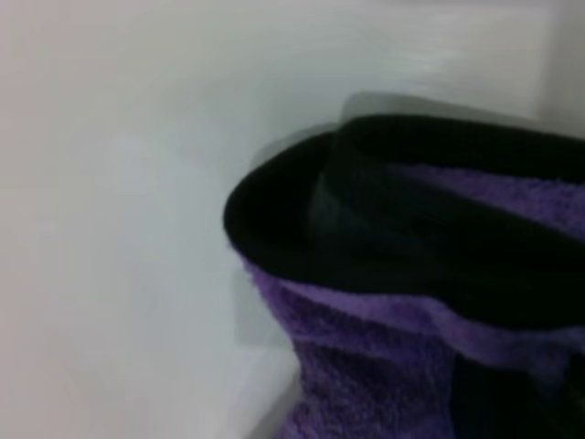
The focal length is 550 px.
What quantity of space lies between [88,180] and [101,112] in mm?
17

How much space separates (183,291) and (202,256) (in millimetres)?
11

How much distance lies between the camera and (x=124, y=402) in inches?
5.99

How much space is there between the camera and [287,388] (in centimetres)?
14.0

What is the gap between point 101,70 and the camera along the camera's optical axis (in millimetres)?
118

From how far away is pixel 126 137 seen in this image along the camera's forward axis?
123 millimetres

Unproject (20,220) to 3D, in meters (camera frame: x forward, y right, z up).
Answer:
(0.136, -0.064, 0.001)

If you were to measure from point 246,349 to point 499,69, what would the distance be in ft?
0.280

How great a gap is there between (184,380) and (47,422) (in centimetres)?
4.7

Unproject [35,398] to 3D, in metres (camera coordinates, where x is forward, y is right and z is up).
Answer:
(0.157, -0.071, -0.049)

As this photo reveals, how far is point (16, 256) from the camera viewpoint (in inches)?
5.50

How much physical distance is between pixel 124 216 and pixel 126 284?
0.018 meters

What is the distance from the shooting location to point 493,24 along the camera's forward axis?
0.104 meters

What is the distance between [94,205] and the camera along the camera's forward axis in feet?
0.428

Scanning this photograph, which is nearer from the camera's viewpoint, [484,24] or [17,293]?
[484,24]

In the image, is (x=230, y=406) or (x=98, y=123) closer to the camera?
(x=98, y=123)

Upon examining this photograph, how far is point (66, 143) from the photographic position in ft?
0.412

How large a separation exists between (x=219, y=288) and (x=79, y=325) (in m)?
0.041

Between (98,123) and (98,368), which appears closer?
(98,123)

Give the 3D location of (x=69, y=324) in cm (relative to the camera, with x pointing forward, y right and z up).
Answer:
(14.5, -5.7, -2.6)

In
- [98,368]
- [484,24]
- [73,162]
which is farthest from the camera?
[98,368]

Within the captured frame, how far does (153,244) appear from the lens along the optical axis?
0.132 meters

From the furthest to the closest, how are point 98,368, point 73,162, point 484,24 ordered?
point 98,368 → point 73,162 → point 484,24
